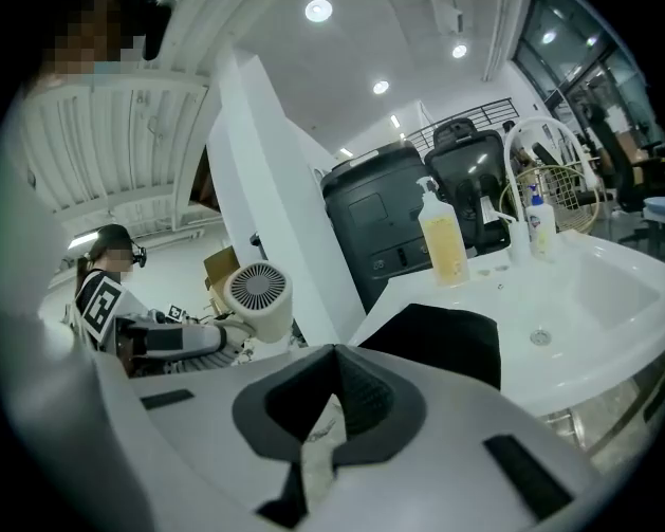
Locate the dryer and estimate the distance from the camera (m).

(255, 297), 0.155 m

